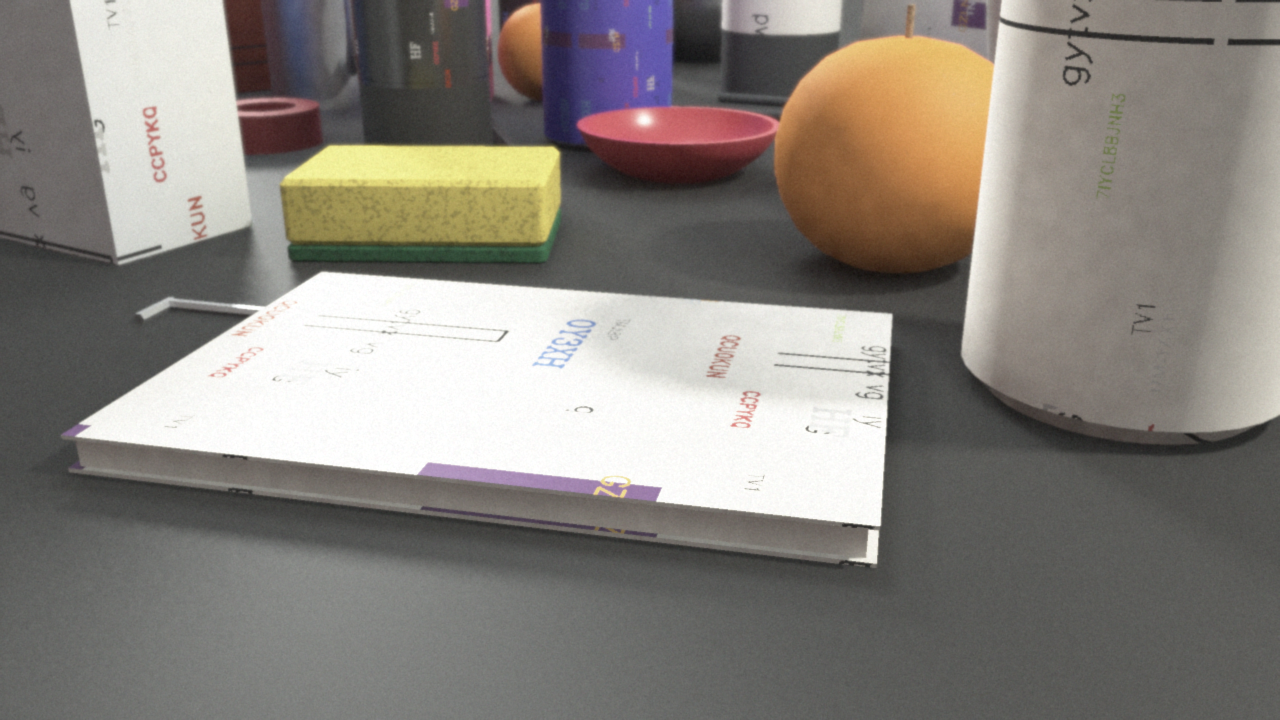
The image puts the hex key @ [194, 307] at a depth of 13 inches.
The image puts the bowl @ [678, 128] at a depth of 22 inches.
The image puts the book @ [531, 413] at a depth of 10 inches.
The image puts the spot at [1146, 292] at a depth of 9 inches.
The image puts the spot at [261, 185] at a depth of 20 inches.
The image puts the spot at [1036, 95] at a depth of 10 inches.
